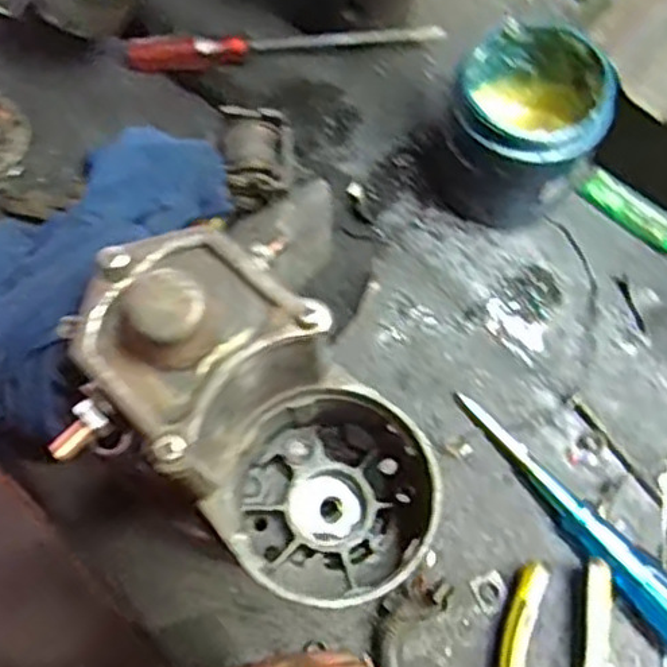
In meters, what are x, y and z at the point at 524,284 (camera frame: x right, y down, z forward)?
(0.127, -0.033, 0.556)

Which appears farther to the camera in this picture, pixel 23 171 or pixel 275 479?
pixel 23 171

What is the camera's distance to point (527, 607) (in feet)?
1.509

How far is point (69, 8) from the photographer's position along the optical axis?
0.557 meters

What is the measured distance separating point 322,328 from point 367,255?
30.4cm

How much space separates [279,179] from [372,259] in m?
0.083

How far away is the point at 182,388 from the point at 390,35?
0.432 metres

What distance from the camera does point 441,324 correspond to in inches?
21.47

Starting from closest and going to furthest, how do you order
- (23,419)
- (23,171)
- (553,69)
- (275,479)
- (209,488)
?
(209,488) → (275,479) → (23,419) → (553,69) → (23,171)

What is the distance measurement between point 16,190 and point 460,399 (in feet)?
1.157

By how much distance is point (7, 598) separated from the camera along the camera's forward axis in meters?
1.323

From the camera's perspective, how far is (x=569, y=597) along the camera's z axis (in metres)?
0.492

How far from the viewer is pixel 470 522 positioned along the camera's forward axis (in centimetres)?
50.3

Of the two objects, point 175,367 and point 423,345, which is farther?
point 423,345

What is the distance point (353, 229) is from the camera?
0.552 metres

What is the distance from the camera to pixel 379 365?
531mm

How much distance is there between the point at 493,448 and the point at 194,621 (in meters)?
0.210

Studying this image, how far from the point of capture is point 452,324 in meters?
0.545

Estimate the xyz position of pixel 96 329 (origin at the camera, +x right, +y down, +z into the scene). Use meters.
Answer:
(-0.077, -0.001, 0.261)

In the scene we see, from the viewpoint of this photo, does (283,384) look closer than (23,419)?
Yes

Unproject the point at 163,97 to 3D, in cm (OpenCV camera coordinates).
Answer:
(-12.7, -17.6, 59.8)

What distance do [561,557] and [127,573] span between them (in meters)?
0.260

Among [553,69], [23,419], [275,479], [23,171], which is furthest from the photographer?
[23,171]
